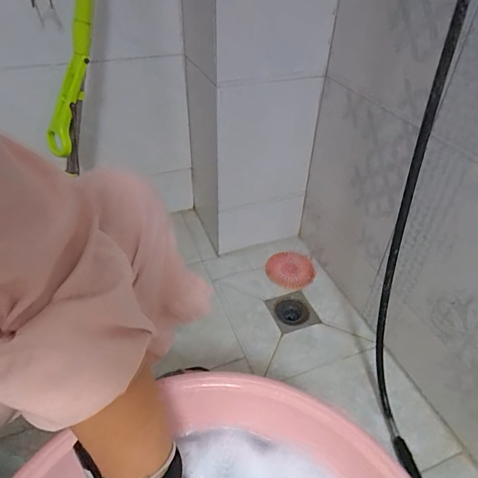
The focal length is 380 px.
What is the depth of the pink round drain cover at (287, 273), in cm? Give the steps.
Opposite edges: (264, 270), (315, 270)
Actual size ~ 13.1 cm
Size in the image = 315 - 264 = 51 px
Depth = focal length * actual size / size in the image = 380 * 13.1 / 51 = 97.6 cm
